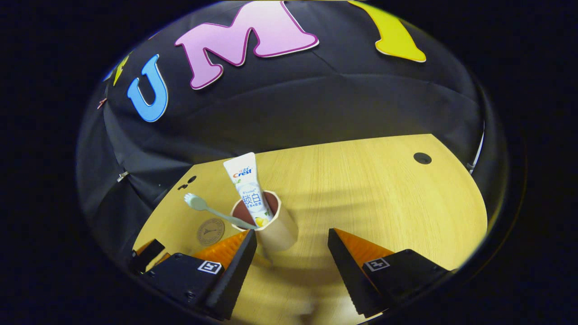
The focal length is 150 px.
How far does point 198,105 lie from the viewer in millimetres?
346

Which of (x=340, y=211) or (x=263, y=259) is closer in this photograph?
(x=263, y=259)

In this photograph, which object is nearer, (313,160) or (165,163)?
(313,160)

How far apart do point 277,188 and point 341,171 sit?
15.5cm

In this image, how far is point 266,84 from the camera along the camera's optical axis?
300 millimetres

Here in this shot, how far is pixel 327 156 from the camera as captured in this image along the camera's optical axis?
0.386 metres

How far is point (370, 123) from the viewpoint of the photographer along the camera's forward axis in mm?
348

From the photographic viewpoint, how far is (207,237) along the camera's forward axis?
0.255 meters

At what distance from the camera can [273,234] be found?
0.553ft

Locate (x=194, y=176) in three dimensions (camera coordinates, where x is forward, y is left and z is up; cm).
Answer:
(57.0, 44.2, -5.4)

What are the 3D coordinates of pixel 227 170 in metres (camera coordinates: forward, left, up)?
(0.198, 0.091, -0.007)

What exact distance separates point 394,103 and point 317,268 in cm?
44.9

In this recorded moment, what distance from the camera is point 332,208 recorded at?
24.3cm

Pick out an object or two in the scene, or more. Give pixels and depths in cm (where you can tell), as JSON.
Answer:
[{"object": "desk", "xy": [422, 157]}, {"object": "cup", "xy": [270, 230], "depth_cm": 16.3}, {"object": "coaster", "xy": [210, 231], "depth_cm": 26.9}]

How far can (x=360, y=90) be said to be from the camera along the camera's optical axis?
282 mm

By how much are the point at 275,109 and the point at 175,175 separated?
0.729m

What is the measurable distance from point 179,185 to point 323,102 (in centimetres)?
71.3

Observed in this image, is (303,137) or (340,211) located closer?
(340,211)
